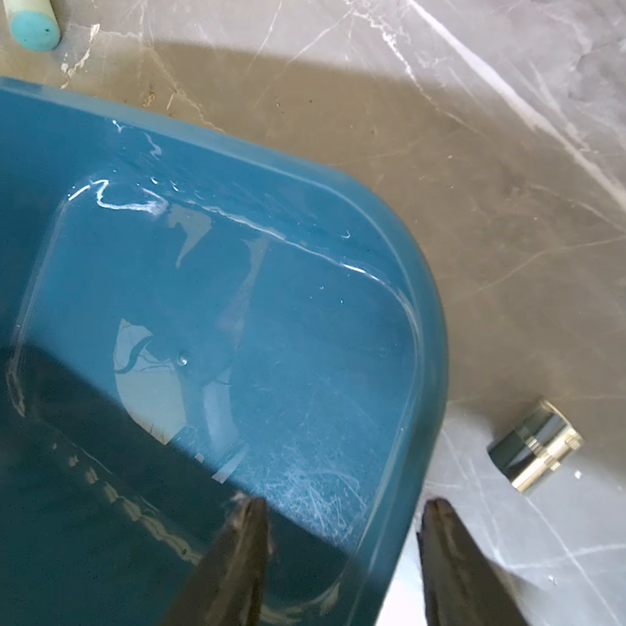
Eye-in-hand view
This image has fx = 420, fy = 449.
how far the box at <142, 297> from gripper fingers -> 15.2 cm
